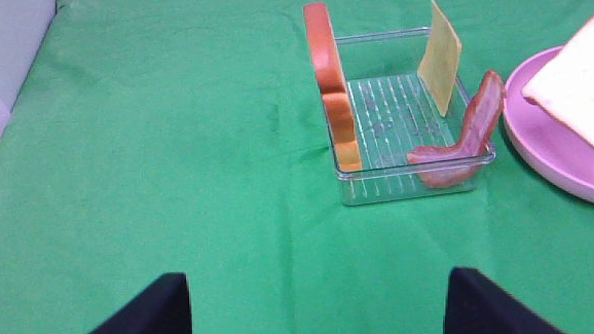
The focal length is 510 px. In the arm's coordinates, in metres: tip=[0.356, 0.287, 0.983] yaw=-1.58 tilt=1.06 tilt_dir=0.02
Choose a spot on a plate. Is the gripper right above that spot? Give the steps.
Plate: at (549, 146)
Going straight down, the gripper lands: below the picture
Error right in the picture ≈ 0.210 m
Error up in the picture ≈ 0.266 m
Picture right, in the arm's axes = (cos(yaw), sin(yaw)) = (cos(-1.58), sin(-1.58)) = (-0.009, -1.000)
Picture up, in the arm's axes = (-sin(yaw), cos(yaw)) = (1.000, -0.009)
Move = error right × picture right + error up × picture up = 0.210 × (-0.009, -1.000) + 0.266 × (1.000, -0.009) = (0.264, -0.212) m
Goal = tip + move = (0.356, 0.287) + (0.264, -0.212) = (0.620, 0.075) m
Length of the move = √(0.264² + (-0.212)²) = 0.339 m
Lined up (within 0.02 m)? 0.339 ≥ 0.02, so no
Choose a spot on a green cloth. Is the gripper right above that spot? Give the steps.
Green cloth: at (163, 148)
Going straight down, the gripper lands: below the picture
Error right in the picture ≈ -0.157 m
Error up in the picture ≈ 0.287 m
Picture right, in the arm's axes = (cos(yaw), sin(yaw)) = (cos(-1.58), sin(-1.58)) = (-0.009, -1.000)
Picture up, in the arm's axes = (-sin(yaw), cos(yaw)) = (1.000, -0.009)
Move = error right × picture right + error up × picture up = -0.157 × (-0.009, -1.000) + 0.287 × (1.000, -0.009) = (0.288, 0.154) m
Goal = tip + move = (0.356, 0.287) + (0.288, 0.154) = (0.644, 0.441) m
Length of the move = √(0.288² + 0.154²) = 0.327 m
Lined up (within 0.02 m)? 0.327 ≥ 0.02, so no
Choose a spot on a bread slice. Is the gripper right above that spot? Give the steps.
Bread slice: at (592, 86)
Going straight down, the gripper lands: below the picture
Error right in the picture ≈ 0.220 m
Error up in the picture ≈ 0.263 m
Picture right, in the arm's axes = (cos(yaw), sin(yaw)) = (cos(-1.58), sin(-1.58)) = (-0.009, -1.000)
Picture up, in the arm's axes = (-sin(yaw), cos(yaw)) = (1.000, -0.009)
Move = error right × picture right + error up × picture up = 0.220 × (-0.009, -1.000) + 0.263 × (1.000, -0.009) = (0.261, -0.222) m
Goal = tip + move = (0.356, 0.287) + (0.261, -0.222) = (0.617, 0.065) m
Length of the move = √(0.261² + (-0.222)²) = 0.343 m
Lined up (within 0.02 m)? 0.343 ≥ 0.02, so no
